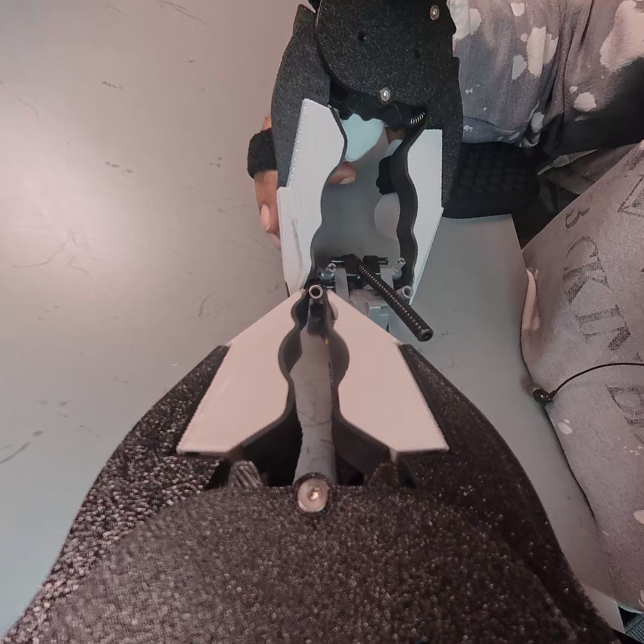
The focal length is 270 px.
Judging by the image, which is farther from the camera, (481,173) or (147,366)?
(481,173)

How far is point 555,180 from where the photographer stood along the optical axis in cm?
110.1

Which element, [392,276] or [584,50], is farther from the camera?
[584,50]

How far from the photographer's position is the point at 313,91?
0.13 meters

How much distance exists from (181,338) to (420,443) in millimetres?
162

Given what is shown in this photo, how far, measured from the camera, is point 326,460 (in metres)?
0.18

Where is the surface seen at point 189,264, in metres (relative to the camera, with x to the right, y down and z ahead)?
(-0.094, -0.041, 0.191)

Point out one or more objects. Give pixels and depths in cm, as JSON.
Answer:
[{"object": "rod", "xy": [393, 303], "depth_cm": 13.7}, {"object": "tube", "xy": [315, 291], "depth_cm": 15.0}, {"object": "assembly", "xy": [369, 306], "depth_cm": 15.8}]

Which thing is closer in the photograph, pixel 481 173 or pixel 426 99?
pixel 426 99

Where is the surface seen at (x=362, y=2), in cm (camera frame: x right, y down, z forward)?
(1.8, -14.2, 12.0)

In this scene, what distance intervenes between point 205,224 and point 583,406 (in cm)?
33.1

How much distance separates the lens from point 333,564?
0.142 ft

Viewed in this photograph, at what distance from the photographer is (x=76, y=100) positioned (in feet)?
0.65

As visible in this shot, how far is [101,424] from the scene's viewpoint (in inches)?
6.00

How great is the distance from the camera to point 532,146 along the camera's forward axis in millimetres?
315

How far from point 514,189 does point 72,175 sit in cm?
39.9

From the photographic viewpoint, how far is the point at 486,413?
0.756 ft

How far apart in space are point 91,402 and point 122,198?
138mm
